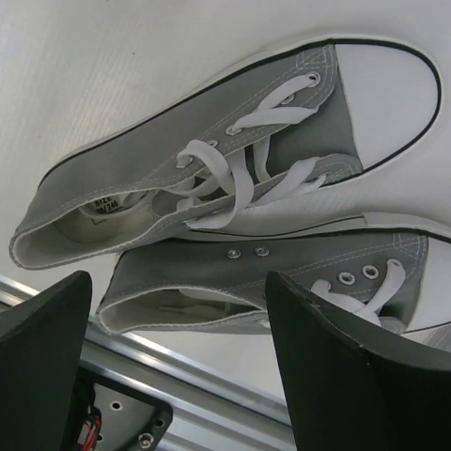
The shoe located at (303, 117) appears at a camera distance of 19.0 centimetres.
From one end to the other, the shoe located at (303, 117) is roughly 24.4 centimetres.
